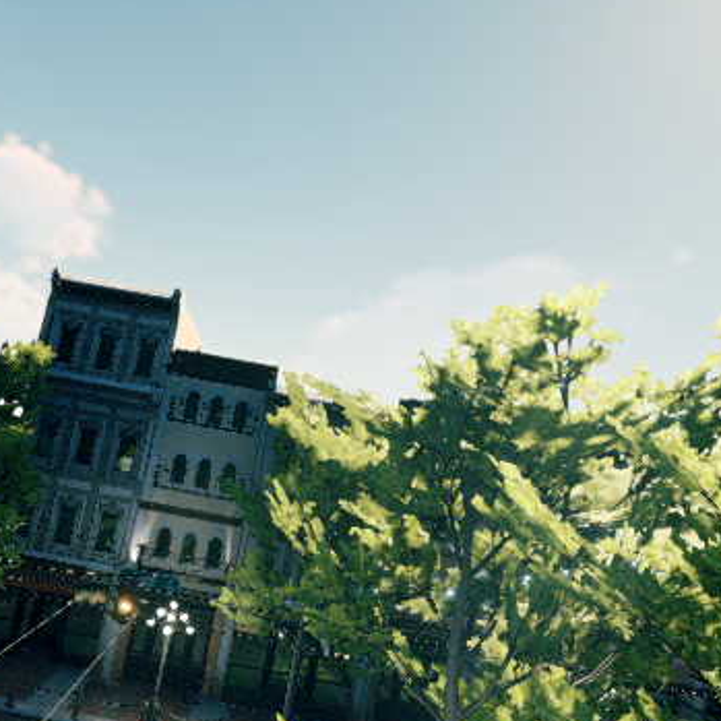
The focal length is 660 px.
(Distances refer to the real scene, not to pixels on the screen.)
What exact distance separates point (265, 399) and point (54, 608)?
1165 cm

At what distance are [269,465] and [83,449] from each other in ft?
24.1

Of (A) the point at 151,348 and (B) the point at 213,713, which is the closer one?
(B) the point at 213,713

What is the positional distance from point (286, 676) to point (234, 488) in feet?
25.3

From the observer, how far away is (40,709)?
1909 centimetres

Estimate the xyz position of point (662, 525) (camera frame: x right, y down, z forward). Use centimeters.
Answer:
(373, 209, 912)

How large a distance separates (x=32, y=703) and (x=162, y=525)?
281 inches

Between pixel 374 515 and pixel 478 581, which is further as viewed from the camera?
pixel 374 515

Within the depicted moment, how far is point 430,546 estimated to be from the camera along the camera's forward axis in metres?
9.69

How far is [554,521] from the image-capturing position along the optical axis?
13.3 feet

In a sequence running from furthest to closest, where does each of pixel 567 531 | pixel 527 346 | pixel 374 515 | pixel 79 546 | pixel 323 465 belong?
pixel 79 546 → pixel 323 465 → pixel 374 515 → pixel 527 346 → pixel 567 531

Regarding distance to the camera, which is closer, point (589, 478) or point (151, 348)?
point (589, 478)

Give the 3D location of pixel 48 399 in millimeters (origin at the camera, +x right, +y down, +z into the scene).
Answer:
(-12458, 1597, 24769)

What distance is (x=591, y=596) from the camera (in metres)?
4.41

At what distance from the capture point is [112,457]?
24.9 metres

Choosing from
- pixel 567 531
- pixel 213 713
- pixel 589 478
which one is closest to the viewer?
pixel 567 531

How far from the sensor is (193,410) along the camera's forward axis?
84.1 ft

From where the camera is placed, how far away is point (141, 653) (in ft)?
77.6

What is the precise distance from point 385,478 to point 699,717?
2363 cm

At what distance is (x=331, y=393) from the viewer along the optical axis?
9669 millimetres

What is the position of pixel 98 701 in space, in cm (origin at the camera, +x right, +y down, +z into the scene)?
(-799, 1028, 1928)

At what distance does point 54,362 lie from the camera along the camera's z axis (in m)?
24.8

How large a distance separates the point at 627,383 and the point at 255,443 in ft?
60.7
